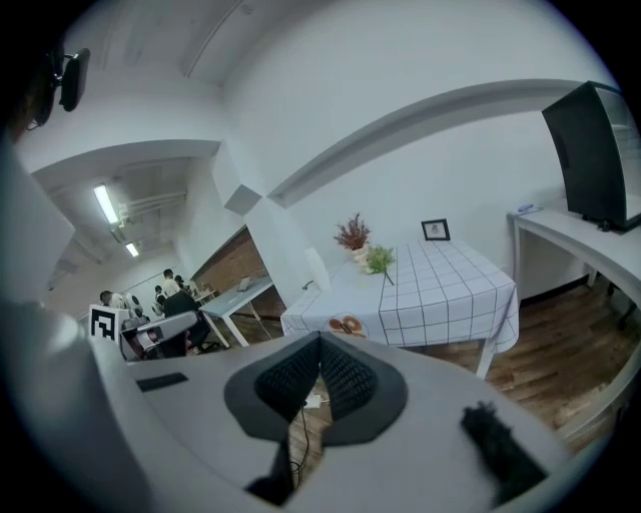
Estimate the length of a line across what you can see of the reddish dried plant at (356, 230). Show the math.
True span ≈ 20.0 cm
Edges: (339, 243), (366, 224)
Apparent span = sqrt((366 - 339)^2 + (243 - 224)^2) = 33 px
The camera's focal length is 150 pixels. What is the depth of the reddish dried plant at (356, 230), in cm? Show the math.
Distance = focal length * true span / apparent span = 150 * 20.0 / 33 = 90.9 cm
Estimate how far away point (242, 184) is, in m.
1.050
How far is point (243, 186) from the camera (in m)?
1.065
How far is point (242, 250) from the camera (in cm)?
206.4
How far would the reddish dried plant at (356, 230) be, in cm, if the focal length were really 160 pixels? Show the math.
Distance = focal length * true span / apparent span = 160 * 20.0 / 33 = 97.0 cm
